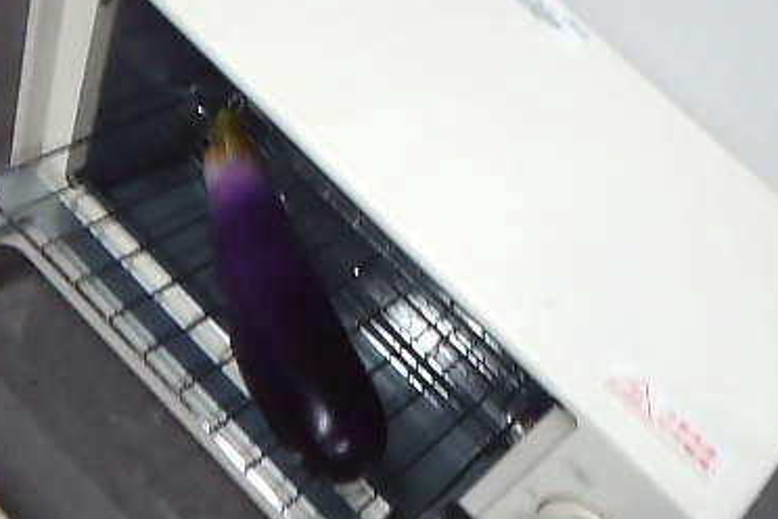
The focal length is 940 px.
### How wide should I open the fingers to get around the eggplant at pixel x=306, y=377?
The eggplant at pixel x=306, y=377: about 0.045 m.

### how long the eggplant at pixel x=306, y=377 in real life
About 0.161 m.

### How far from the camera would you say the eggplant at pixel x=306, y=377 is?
0.406 m or so.

